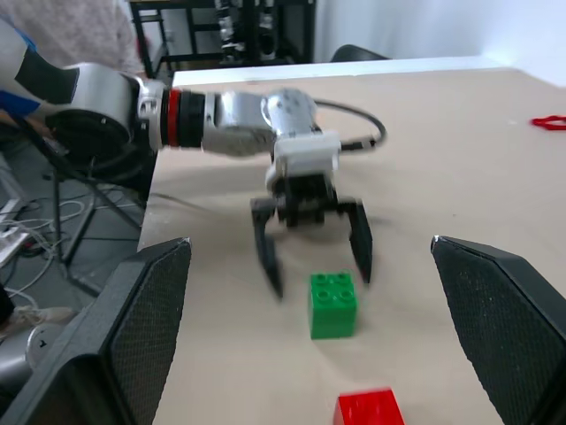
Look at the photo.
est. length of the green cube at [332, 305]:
2 in
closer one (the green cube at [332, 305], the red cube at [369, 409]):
The red cube
